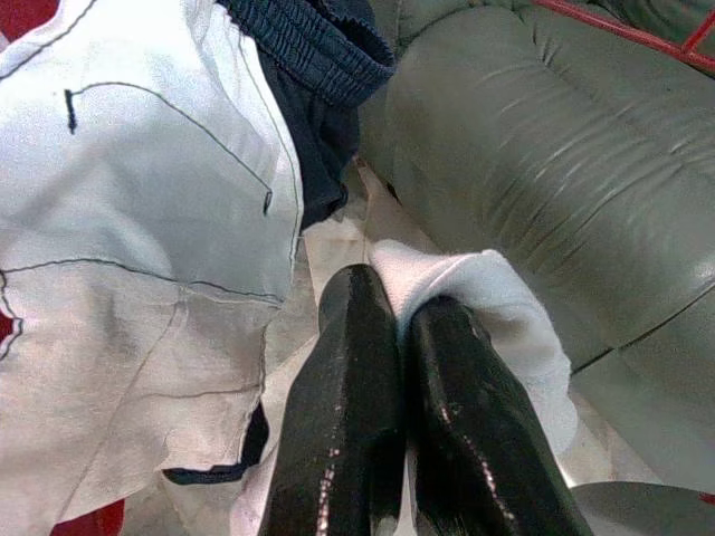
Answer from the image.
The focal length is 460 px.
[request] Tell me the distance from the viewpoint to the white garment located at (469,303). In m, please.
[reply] ~0.087 metres.
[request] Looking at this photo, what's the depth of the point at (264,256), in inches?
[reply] ~8.2 inches.
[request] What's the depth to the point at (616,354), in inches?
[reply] ~25.7 inches.
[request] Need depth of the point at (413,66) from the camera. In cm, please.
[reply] ~69.3 centimetres.
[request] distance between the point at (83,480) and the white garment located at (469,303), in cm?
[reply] ~14.1 centimetres.
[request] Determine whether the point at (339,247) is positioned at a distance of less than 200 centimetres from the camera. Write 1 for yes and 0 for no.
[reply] 1
